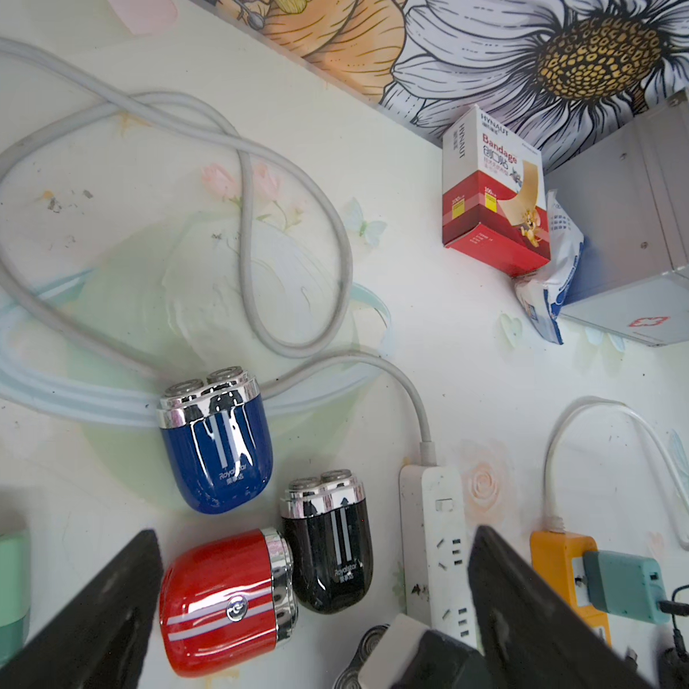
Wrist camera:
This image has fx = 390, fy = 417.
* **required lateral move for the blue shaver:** left
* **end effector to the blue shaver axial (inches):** 4
